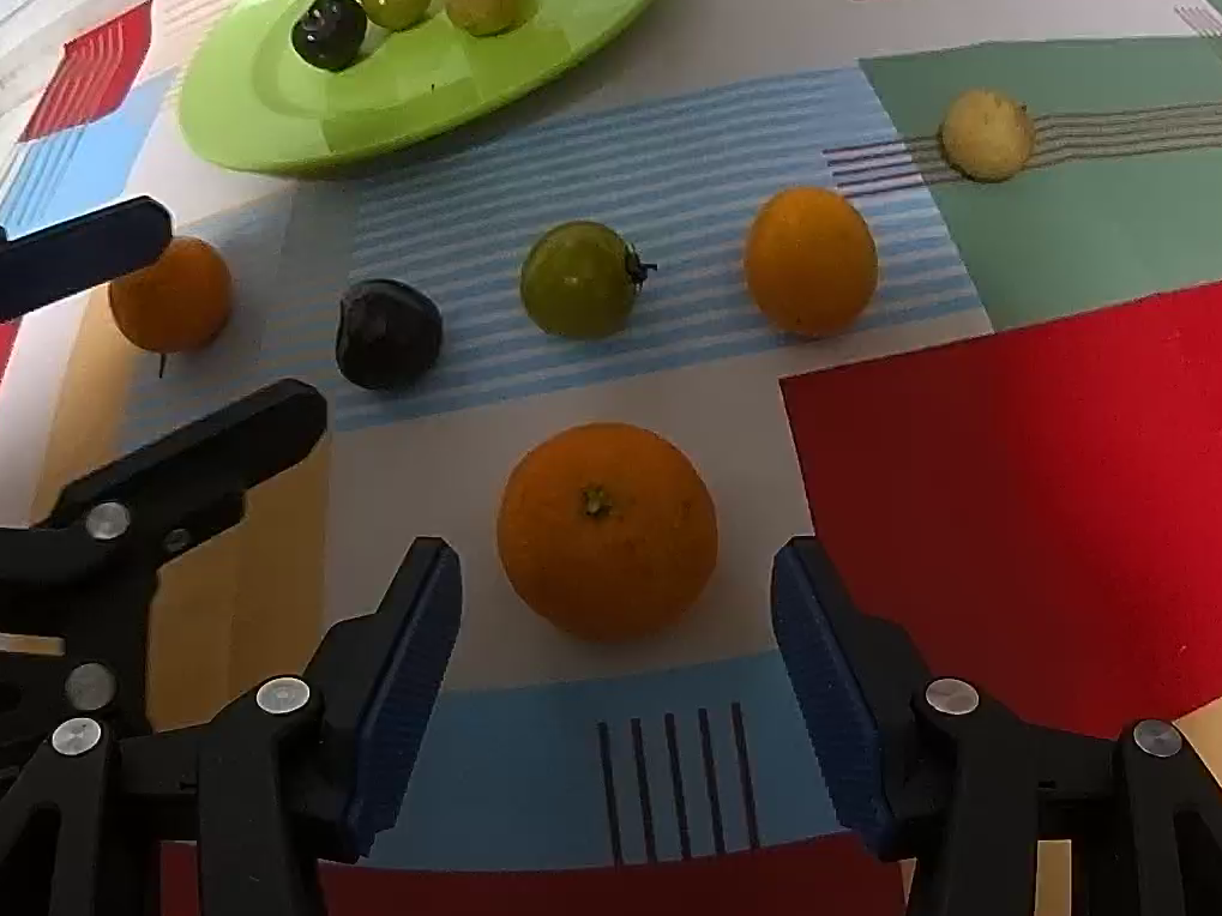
(1) Which is larger in real life: the large orange seen at (607, 517) or the green fruit seen at (581, 279)?
Solution: the large orange
(2) As the camera sees it, how much left or right, up or down, and forward or back does the green fruit seen at (581, 279) need to travel to get to the large orange seen at (607, 517)? (in centimeters)
Solution: right 0.6 centimetres, down 4.4 centimetres, back 4.3 centimetres
